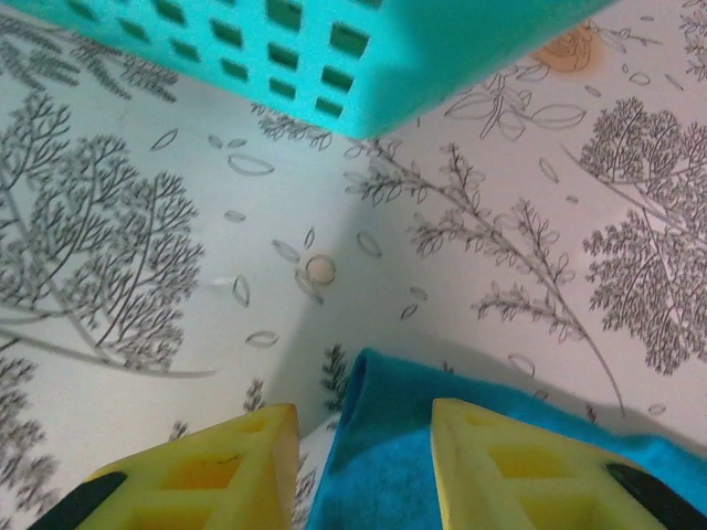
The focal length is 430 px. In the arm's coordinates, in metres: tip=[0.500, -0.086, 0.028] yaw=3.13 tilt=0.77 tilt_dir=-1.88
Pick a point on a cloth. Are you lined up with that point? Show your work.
Cloth: pixel (377, 485)
Going straight down, the gripper lands at: (358, 421)
Offset right in the image ≈ 0.004 m
Offset up in the image ≈ -0.014 m
Image right, in the arm's axes = (cos(yaw), sin(yaw)) = (cos(3.13), sin(3.13)) = (-1.000, 0.012)
Image up, in the arm's axes = (-sin(yaw), cos(yaw)) = (-0.012, -1.000)
Move = offset right × image right + offset up × image up = 0.004 × (-1.000, 0.012) + (-0.014) × (-0.012, -1.000) = (-0.004, 0.014) m
Goal = tip + move = (0.500, -0.086) + (-0.004, 0.014) = (0.496, -0.072) m
Distance to move = √((-0.004)² + 0.014²) = 0.015 m
Lined up (within 0.02 m)? 0.015 < 0.02, so yes
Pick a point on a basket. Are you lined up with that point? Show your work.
Basket: pixel (351, 66)
Going straight down, the gripper lands at: (358, 421)
Offset right in the image ≈ -0.012 m
Offset up in the image ≈ 0.060 m
Image right, in the arm's axes = (cos(yaw), sin(yaw)) = (cos(3.13), sin(3.13)) = (-1.000, 0.012)
Image up, in the arm's axes = (-sin(yaw), cos(yaw)) = (-0.012, -1.000)
Move = offset right × image right + offset up × image up = -0.012 × (-1.000, 0.012) + 0.060 × (-0.012, -1.000) = (0.011, -0.060) m
Goal = tip + move = (0.500, -0.086) + (0.011, -0.060) = (0.511, -0.146) m
Distance to move = √(0.011² + (-0.060)²) = 0.061 m
Lined up (within 0.02 m)? 0.061 ≥ 0.02, so no
